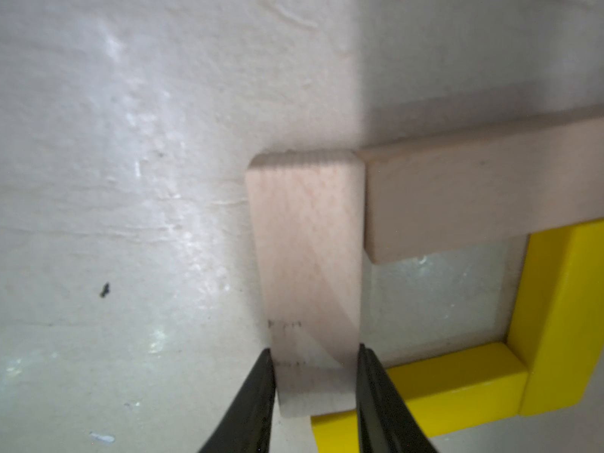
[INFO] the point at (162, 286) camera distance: 86mm
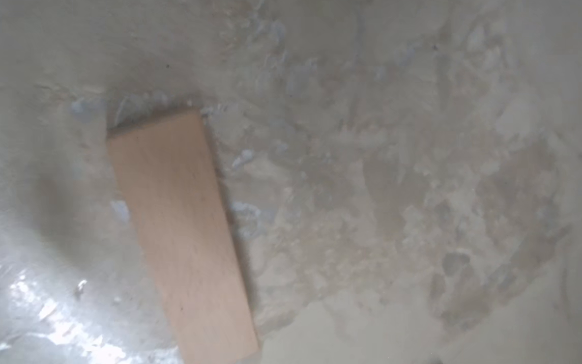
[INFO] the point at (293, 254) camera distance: 143mm
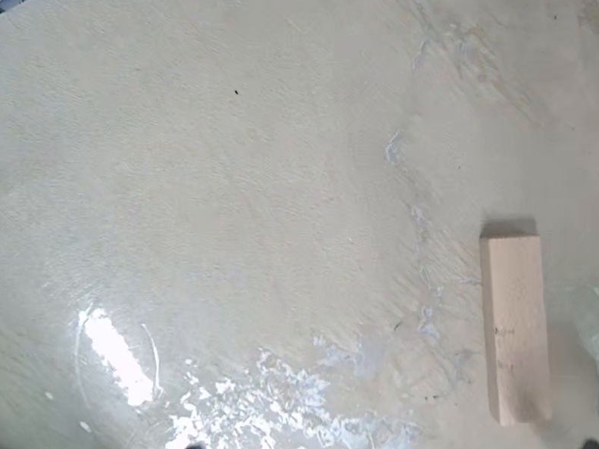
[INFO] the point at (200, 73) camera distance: 263mm
